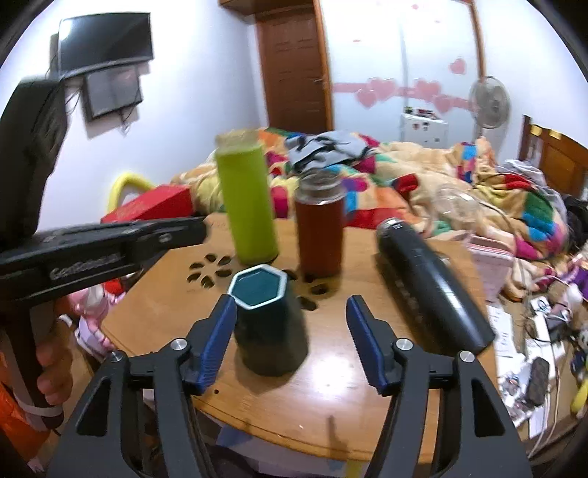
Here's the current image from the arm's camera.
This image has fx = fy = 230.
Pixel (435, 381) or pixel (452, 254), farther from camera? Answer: Pixel (452, 254)
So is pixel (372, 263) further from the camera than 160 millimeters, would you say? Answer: Yes
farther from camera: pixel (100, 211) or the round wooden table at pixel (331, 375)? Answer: Pixel (100, 211)
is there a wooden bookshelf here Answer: No
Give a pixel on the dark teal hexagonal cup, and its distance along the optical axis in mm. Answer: (270, 324), 159 millimeters
